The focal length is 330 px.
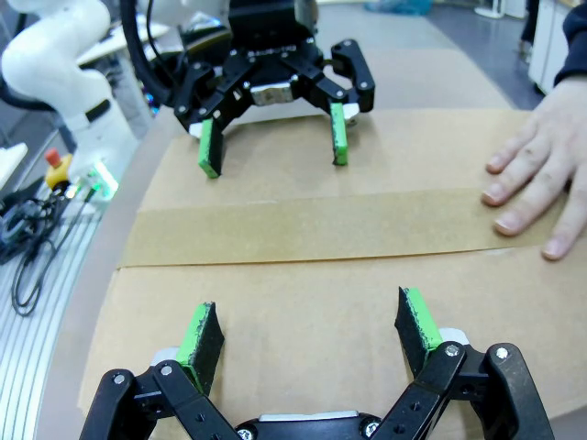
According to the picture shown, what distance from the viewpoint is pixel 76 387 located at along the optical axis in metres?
0.243

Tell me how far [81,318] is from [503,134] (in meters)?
0.432

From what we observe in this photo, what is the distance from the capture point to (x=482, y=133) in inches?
8.76

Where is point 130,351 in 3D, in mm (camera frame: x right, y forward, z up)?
(-84, 149, -64)

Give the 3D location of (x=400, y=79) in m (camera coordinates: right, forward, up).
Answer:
(0.178, 0.505, 0.248)

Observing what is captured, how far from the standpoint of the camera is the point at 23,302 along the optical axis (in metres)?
0.487

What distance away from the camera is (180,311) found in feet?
0.536

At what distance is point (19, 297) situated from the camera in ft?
1.624

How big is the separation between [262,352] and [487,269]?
11.9 cm

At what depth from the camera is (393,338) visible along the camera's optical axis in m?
0.137

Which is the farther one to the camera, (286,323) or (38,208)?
(38,208)

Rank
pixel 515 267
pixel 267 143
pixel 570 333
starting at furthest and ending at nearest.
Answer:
pixel 267 143 → pixel 515 267 → pixel 570 333

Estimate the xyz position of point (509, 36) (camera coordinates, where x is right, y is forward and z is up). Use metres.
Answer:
(2.250, 2.549, 1.994)

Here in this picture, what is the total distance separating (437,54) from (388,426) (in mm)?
695

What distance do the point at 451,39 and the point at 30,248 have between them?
11.031 feet

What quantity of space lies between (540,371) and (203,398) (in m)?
0.138

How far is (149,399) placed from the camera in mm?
86

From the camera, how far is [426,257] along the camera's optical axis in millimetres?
167

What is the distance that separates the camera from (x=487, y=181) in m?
0.193

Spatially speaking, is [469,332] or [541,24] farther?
[541,24]

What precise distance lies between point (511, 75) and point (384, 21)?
155.3 cm

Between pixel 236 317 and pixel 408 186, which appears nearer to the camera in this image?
pixel 236 317

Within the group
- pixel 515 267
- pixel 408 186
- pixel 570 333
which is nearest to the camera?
pixel 570 333
